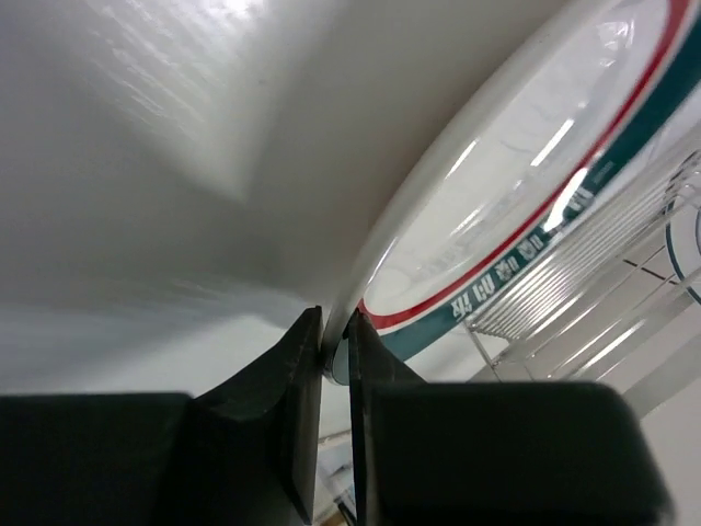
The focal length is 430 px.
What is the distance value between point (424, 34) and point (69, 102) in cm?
7.4

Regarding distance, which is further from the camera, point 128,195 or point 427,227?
point 427,227

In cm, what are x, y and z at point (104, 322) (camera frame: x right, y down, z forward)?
(-6.1, 1.5, 10.4)

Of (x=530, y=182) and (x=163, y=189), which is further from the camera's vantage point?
(x=530, y=182)

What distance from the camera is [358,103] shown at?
0.102 m

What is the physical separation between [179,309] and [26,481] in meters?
0.093

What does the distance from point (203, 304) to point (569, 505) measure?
0.111m

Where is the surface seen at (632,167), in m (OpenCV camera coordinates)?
(0.160, -0.056, 0.245)

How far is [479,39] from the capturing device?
0.364 ft

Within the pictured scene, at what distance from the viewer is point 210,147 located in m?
0.086

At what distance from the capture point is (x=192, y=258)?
10.6cm

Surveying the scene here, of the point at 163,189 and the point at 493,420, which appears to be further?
the point at 163,189

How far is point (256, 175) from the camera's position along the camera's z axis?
99 mm

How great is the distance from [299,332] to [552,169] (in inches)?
5.47

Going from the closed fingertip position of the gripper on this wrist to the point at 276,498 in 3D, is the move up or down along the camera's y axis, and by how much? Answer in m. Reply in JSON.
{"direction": "down", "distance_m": 0.017}

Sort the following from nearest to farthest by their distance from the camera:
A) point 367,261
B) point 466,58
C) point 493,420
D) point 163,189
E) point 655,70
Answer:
point 493,420
point 163,189
point 466,58
point 367,261
point 655,70

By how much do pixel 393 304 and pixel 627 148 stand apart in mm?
149

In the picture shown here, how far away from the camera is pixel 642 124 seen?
20.7 cm

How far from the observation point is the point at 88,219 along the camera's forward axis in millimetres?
81

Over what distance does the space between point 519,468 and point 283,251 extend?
10.5 centimetres

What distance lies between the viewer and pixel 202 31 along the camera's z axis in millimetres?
69

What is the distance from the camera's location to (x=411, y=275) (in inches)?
7.28

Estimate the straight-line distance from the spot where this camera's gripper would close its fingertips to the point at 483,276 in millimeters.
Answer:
121

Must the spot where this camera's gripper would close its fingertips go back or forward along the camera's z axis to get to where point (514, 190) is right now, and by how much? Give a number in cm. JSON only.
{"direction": "forward", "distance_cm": 3.4}

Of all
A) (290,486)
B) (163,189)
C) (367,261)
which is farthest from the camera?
(367,261)

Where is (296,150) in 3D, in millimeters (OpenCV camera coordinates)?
(-14, -27, 101)

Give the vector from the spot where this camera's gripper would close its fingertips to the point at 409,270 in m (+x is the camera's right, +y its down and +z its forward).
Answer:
(0.030, -0.016, 0.031)
